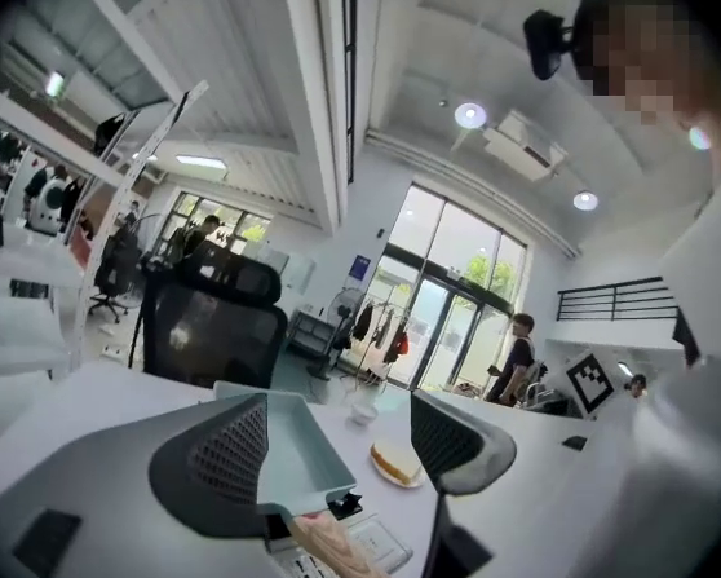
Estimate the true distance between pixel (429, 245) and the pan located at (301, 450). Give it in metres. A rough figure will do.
roughly 4.37 metres
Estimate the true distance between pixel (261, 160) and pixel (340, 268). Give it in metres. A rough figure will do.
roughly 2.27 metres
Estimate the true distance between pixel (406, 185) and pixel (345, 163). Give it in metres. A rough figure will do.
roughly 2.13 metres
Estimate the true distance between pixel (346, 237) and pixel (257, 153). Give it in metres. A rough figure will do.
roughly 2.13 metres
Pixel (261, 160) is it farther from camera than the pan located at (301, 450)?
Yes
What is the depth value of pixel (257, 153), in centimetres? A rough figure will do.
226 centimetres.
